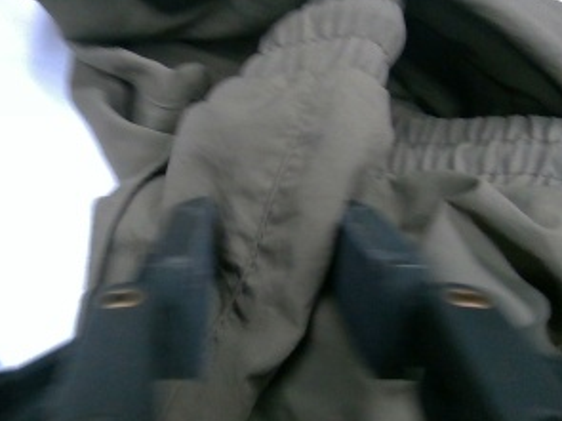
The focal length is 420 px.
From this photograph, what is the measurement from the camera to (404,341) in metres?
0.074

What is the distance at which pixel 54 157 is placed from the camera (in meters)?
0.158

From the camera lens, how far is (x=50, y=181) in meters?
0.155

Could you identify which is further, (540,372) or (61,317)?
(61,317)

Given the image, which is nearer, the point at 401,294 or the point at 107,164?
the point at 401,294

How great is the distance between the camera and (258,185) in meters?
0.095

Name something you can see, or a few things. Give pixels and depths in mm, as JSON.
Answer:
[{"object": "cloth", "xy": [290, 140], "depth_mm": 95}]

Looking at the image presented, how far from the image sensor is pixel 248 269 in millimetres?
92

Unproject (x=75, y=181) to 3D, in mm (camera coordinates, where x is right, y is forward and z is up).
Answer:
(-82, 157, 11)

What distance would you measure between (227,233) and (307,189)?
0.021 meters

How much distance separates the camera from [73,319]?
14.0cm

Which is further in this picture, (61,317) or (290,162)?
(61,317)

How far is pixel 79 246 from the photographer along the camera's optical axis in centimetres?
14.9

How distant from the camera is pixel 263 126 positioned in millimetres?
96

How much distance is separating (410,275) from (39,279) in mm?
130

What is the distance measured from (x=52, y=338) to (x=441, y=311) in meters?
0.129

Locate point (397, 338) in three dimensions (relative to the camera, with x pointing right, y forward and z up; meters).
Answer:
(0.020, 0.073, -0.022)
